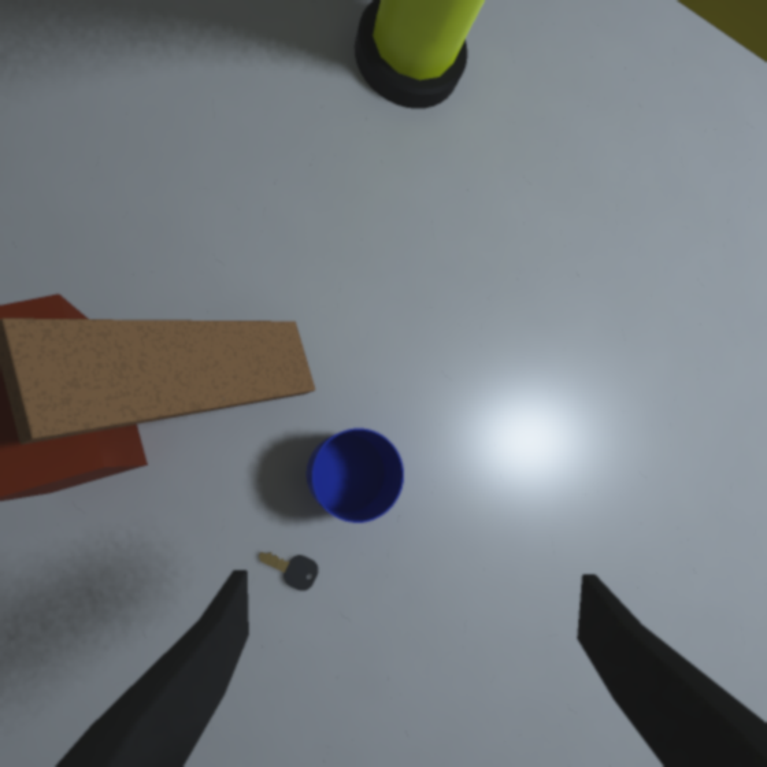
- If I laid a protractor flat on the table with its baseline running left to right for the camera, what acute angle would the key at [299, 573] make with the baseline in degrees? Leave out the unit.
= 26
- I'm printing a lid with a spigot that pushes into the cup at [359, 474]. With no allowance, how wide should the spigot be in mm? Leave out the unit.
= 55
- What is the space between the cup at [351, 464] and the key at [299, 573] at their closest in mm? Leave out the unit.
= 33
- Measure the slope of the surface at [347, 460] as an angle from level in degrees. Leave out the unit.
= 0
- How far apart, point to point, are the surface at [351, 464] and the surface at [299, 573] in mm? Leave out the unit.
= 79
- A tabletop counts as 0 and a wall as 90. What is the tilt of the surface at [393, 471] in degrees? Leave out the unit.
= 89
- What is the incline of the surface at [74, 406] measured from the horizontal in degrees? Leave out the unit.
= 43
